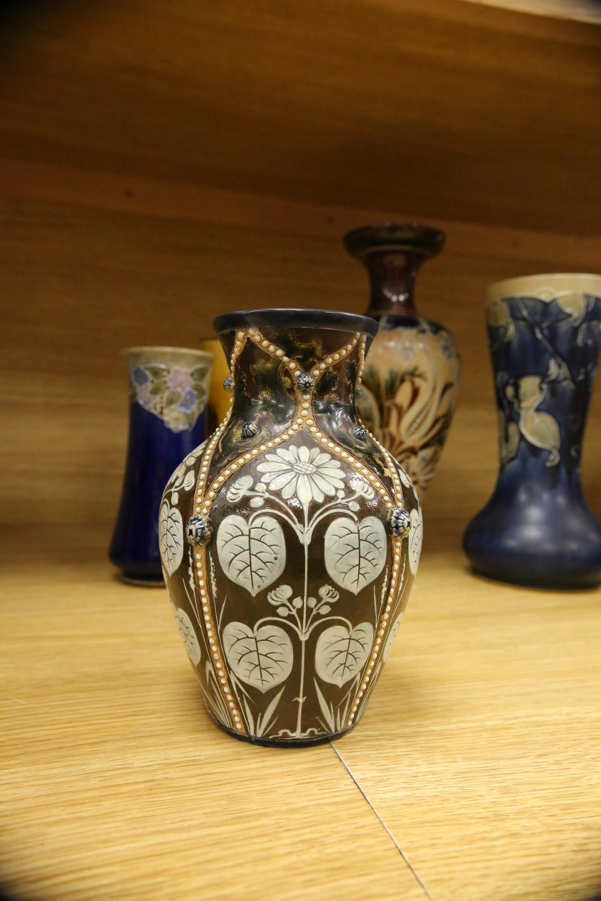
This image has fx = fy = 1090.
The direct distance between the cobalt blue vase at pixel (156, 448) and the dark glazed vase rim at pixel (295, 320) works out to 0.255 meters.
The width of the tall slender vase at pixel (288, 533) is 0.113 meters.
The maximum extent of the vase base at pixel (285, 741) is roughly 0.059 meters.
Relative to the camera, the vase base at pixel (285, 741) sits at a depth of 0.480 meters.
